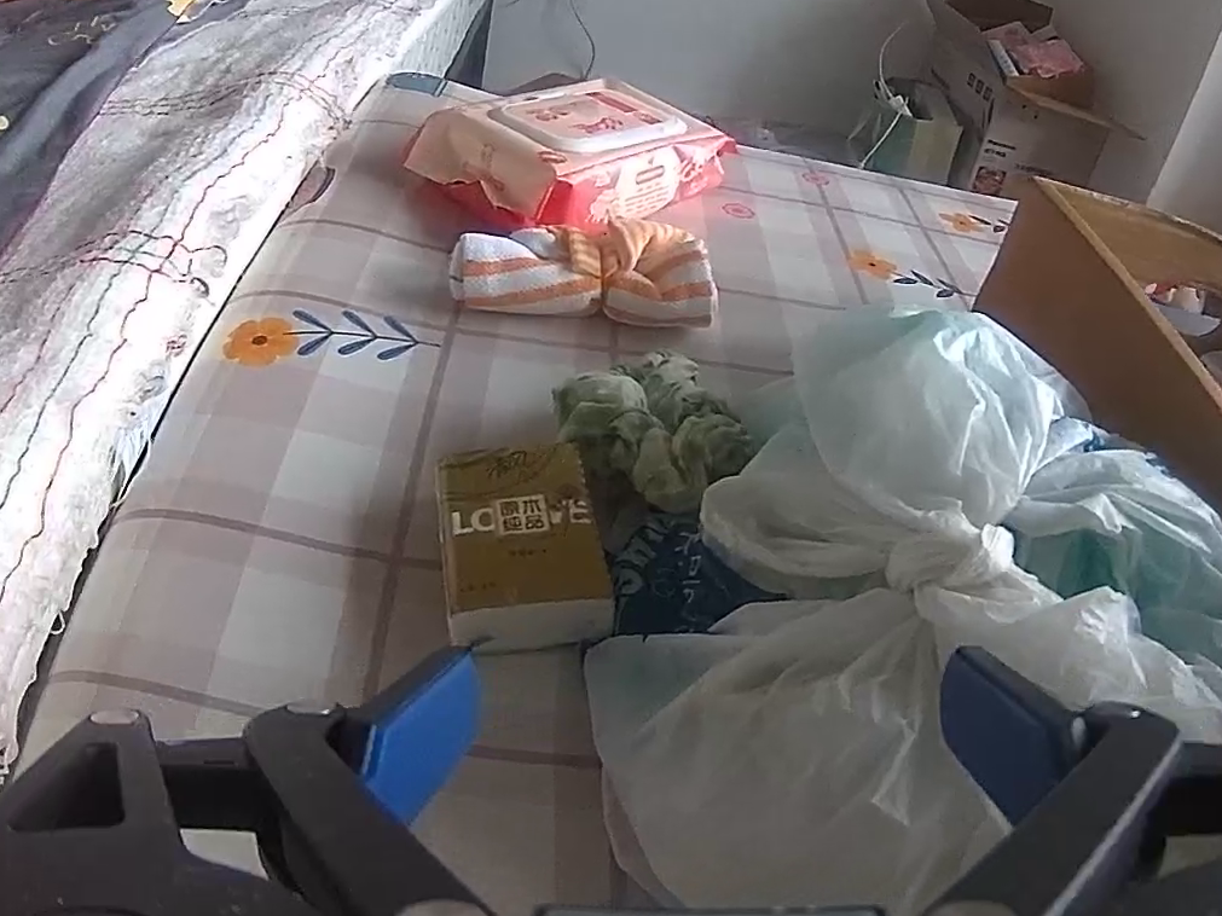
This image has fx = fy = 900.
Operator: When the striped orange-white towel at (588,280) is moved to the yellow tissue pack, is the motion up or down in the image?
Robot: down
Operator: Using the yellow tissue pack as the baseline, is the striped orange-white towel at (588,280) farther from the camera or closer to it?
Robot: farther
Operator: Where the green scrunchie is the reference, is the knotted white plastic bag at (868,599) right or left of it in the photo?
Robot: right
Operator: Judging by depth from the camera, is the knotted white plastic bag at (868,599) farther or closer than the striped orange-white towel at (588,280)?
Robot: closer
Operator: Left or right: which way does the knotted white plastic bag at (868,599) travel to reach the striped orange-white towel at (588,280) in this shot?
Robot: left
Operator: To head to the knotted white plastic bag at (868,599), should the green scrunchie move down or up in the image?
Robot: down
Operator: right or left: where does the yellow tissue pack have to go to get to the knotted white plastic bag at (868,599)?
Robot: right
